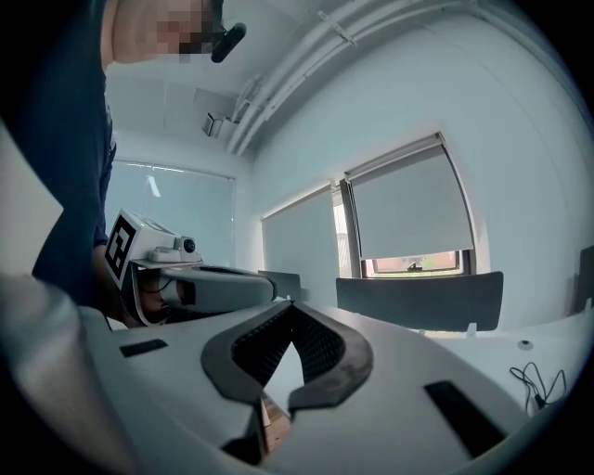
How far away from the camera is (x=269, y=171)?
170.2 cm

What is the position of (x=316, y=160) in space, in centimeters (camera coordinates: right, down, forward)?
(17.1, -63.8, 112.1)

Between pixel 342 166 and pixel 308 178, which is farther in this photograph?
pixel 308 178

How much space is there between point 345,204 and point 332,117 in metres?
0.778

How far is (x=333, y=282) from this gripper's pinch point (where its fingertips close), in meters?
1.044

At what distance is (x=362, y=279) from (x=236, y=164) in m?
2.263

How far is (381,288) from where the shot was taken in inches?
23.39

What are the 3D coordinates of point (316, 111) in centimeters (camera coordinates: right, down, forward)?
(19.7, -122.1, 112.0)

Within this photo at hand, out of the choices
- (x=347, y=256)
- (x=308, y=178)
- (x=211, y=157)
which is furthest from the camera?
(x=211, y=157)

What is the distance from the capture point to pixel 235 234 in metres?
1.865

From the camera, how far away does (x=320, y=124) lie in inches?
42.50

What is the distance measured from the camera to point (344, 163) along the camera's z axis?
937mm

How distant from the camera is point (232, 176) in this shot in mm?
1924

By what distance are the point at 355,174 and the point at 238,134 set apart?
5.344ft

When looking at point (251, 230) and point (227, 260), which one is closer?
point (227, 260)

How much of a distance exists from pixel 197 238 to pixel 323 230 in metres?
1.558

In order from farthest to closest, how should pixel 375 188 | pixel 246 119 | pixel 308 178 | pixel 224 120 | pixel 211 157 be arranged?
pixel 211 157 → pixel 224 120 → pixel 246 119 → pixel 308 178 → pixel 375 188

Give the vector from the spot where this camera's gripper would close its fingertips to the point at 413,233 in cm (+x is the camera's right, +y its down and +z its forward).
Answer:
(71.0, -6.2, 59.1)

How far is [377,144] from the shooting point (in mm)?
730

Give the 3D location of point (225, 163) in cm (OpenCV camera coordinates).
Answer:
(-107.3, -108.9, 188.3)

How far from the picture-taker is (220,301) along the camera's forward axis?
0.329 feet

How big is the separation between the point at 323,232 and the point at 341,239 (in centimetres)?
16.1

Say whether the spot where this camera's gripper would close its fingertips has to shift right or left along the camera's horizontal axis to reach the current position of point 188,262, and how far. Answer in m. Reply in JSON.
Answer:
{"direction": "left", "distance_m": 0.127}

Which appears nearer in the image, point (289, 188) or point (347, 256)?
point (347, 256)

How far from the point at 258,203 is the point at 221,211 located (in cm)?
53.6

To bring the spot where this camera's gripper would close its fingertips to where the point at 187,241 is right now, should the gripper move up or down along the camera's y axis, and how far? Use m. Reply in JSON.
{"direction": "up", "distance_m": 0.044}

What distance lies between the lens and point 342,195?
109.8 centimetres
